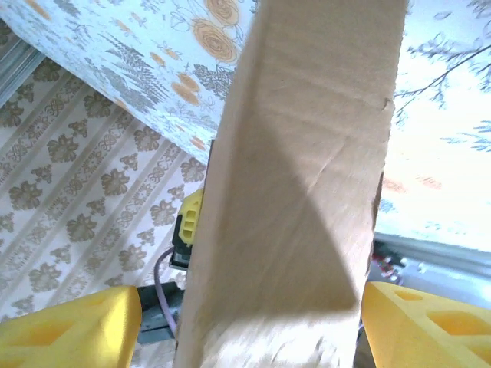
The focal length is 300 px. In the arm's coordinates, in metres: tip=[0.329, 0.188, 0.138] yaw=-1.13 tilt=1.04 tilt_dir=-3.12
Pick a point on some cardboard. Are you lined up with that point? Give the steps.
Cardboard: at (281, 249)
Where the gripper would land if it went straight down: (433, 7)
Offset right in the picture ≈ -0.001 m
Offset up in the picture ≈ 0.013 m (as if seen from straight overhead; perspective puts the point's pixel below the landing spot)
Picture right, in the arm's axes = (cos(yaw), sin(yaw)) = (cos(-1.13), sin(-1.13)) = (0.427, -0.904)
Picture up, in the arm's axes = (-sin(yaw), cos(yaw)) = (0.904, 0.427)
Move = offset right × picture right + offset up × picture up = -0.001 × (0.427, -0.904) + 0.013 × (0.904, 0.427) = (0.011, 0.006) m
Target = tip + move = (0.329, 0.188) + (0.011, 0.006) = (0.340, 0.194) m
Distance to move = √(0.011² + 0.006²) = 0.013 m
Lined up (within 0.02 m)? 0.013 < 0.02, so yes
